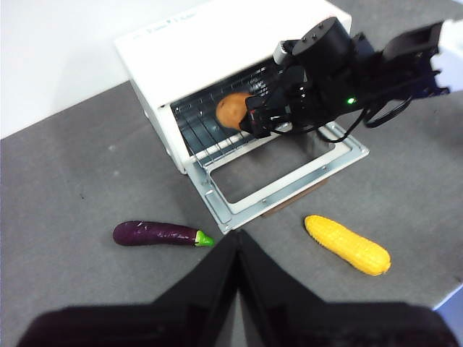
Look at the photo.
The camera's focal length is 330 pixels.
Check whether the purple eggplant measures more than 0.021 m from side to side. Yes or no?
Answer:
Yes
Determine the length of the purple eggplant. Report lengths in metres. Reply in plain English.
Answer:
I'd say 0.160 m.
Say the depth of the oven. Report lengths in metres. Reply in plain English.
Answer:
It's 0.552 m away.
